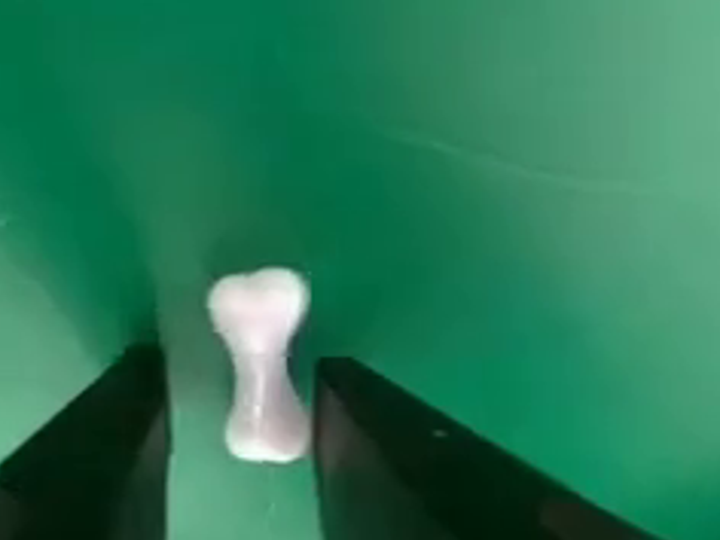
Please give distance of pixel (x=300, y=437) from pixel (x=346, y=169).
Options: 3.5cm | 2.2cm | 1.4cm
3.5cm
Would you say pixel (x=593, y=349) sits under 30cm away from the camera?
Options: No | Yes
Yes
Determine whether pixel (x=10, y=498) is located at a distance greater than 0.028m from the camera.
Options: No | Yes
Yes
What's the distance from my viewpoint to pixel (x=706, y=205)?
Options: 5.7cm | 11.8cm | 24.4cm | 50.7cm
11.8cm
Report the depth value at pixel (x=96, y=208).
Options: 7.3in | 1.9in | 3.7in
3.7in
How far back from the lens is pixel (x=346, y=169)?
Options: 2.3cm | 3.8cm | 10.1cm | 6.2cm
10.1cm
